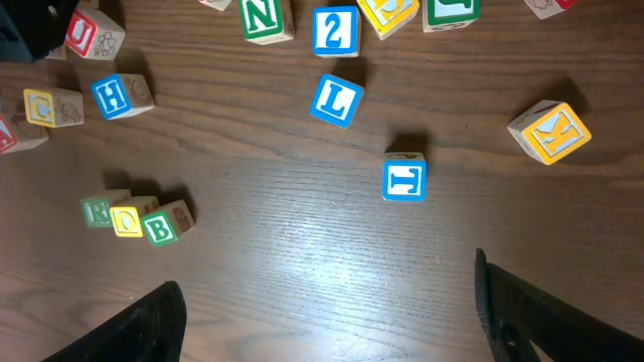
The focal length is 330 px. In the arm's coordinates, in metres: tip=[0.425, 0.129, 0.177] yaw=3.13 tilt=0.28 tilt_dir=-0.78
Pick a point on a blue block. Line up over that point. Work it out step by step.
Blue block: pixel (338, 96)
Going straight down, the gripper lands at: (364, 170)
Error right in the picture ≈ -0.018 m
Error up in the picture ≈ 0.060 m
Picture right, in the arm's axes = (cos(yaw), sin(yaw)) = (cos(3.13), sin(3.13)) = (-1.000, 0.012)
Picture up, in the arm's axes = (-sin(yaw), cos(yaw)) = (-0.012, -1.000)
Move = error right × picture right + error up × picture up = -0.018 × (-1.000, 0.012) + 0.060 × (-0.012, -1.000) = (0.017, -0.060) m
Goal = tip + move = (0.425, 0.129) + (0.017, -0.060) = (0.442, 0.069) m
Distance to move = √(0.017² + (-0.060)²) = 0.062 m
Already lined up (within 0.02 m)? 0.062 ≥ 0.02, so no
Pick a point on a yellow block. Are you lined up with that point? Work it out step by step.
Yellow block: pixel (389, 21)
Going straight down, the gripper lands at: (364, 170)
Error right in the picture ≈ 0.015 m
Error up in the picture ≈ 0.106 m
Picture right, in the arm's axes = (cos(yaw), sin(yaw)) = (cos(3.13), sin(3.13)) = (-1.000, 0.012)
Picture up, in the arm's axes = (-sin(yaw), cos(yaw)) = (-0.012, -1.000)
Move = error right × picture right + error up × picture up = 0.015 × (-1.000, 0.012) + 0.106 × (-0.012, -1.000) = (-0.016, -0.106) m
Goal = tip + move = (0.425, 0.129) + (-0.016, -0.106) = (0.409, 0.023) m
Distance to move = √((-0.016)² + (-0.106)²) = 0.107 m
Lined up (within 0.02 m)? 0.107 ≥ 0.02, so no
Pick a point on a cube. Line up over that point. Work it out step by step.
Cube: pixel (548, 131)
Going straight down, the gripper lands at: (364, 170)
Error right in the picture ≈ 0.119 m
Error up in the picture ≈ 0.038 m
Picture right, in the arm's axes = (cos(yaw), sin(yaw)) = (cos(3.13), sin(3.13)) = (-1.000, 0.012)
Picture up, in the arm's axes = (-sin(yaw), cos(yaw)) = (-0.012, -1.000)
Move = error right × picture right + error up × picture up = 0.119 × (-1.000, 0.012) + 0.038 × (-0.012, -1.000) = (-0.119, -0.037) m
Goal = tip + move = (0.425, 0.129) + (-0.119, -0.037) = (0.306, 0.092) m
Distance to move = √((-0.119)² + (-0.037)²) = 0.125 m
Already lined up (within 0.02 m)? 0.125 ≥ 0.02, so no
